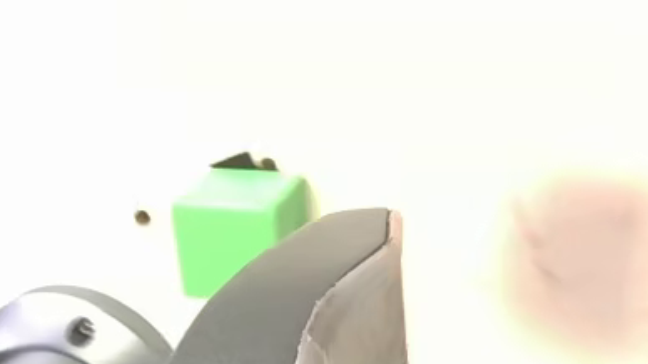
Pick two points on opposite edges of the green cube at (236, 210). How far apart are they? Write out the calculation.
Physical span ≈ 5.0 cm
Endpoints: (178, 255), (283, 175)
Span in the image = √((283 − 178)² + (255 − 175)²) = 132 px
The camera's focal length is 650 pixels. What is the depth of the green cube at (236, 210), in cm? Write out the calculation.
Distance = focal length × physical span ÷ span in the image = 650 × 5.0 ÷ 132 = 24.6 cm
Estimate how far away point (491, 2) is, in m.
0.224
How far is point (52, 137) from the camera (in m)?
0.270
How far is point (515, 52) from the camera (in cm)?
23.1
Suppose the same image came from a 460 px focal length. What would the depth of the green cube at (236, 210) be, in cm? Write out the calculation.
Distance = focal length × physical span ÷ span in the image = 460 × 5.0 ÷ 132 = 17.4 cm
